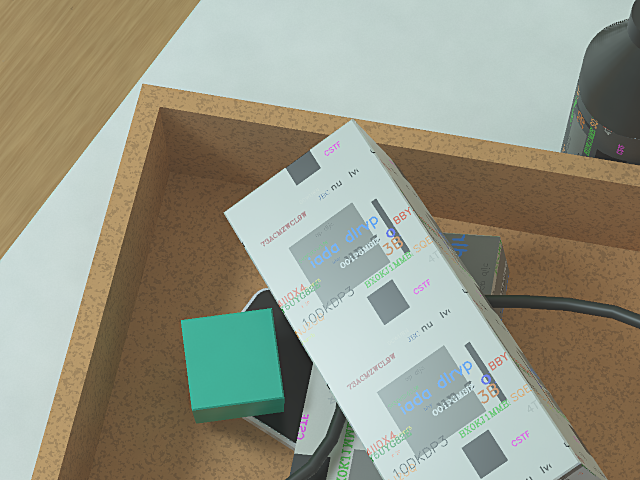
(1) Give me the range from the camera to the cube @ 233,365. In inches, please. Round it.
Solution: 35 in
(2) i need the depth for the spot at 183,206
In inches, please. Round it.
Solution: 39 in
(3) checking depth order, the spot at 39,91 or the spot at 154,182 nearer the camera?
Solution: the spot at 154,182
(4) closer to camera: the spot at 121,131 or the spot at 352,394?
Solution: the spot at 352,394
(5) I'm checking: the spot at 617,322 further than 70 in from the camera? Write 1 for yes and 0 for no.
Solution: 0
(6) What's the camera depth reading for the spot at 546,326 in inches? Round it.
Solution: 38 in
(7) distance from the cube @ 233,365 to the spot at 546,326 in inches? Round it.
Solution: 7 in
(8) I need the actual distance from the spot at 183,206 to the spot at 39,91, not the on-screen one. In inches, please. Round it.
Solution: 32 in
